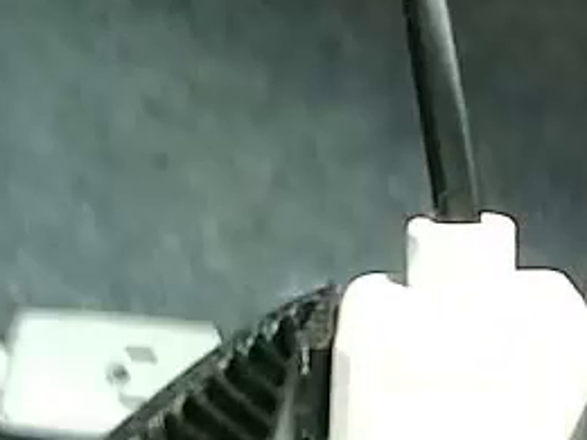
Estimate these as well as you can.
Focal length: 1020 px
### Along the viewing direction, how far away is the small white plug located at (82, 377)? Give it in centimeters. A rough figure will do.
Looks like 25 cm.

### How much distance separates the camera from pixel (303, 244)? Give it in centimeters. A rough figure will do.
Roughly 30 cm from the viewpoint.

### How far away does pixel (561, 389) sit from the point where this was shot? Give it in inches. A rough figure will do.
Around 4 in.

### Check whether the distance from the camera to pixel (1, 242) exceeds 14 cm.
Yes.

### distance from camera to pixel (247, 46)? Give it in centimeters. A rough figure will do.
Pixel (247, 46) sits about 31 cm away.

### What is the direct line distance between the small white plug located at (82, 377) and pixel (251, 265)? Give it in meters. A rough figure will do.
Roughly 0.06 m in a straight line.

